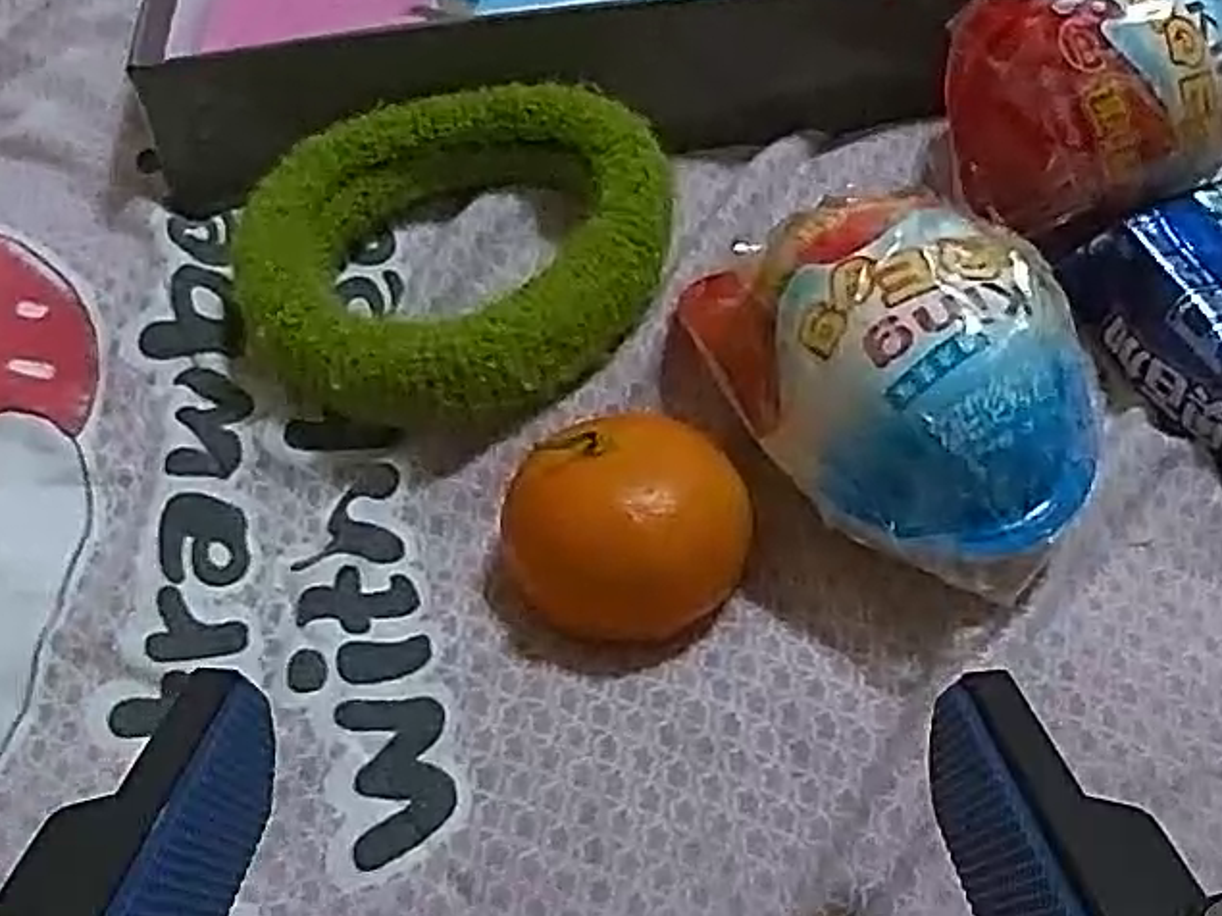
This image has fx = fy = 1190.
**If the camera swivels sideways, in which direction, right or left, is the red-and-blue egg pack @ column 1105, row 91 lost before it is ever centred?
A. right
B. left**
B.

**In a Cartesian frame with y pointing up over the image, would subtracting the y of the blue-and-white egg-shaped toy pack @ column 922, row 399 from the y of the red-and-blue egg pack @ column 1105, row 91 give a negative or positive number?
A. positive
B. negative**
A.

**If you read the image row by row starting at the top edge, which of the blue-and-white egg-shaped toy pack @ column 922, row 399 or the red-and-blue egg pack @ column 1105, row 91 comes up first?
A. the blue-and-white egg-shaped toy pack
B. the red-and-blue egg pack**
B.

